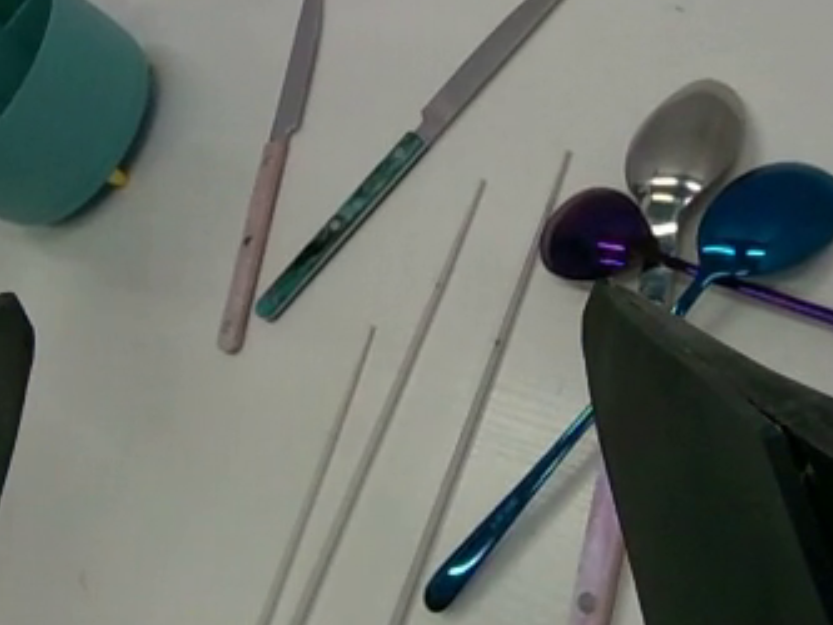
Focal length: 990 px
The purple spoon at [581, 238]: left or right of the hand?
Right, I think.

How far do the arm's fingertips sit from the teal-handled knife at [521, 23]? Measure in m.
About 0.330 m.

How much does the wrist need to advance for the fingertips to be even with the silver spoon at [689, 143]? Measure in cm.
The silver spoon at [689, 143] is 15.7 cm ahead.

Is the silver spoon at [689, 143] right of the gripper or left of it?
Should be right.

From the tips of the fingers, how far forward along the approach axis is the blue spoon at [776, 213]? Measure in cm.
11.7 cm.

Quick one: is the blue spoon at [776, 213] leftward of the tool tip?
No

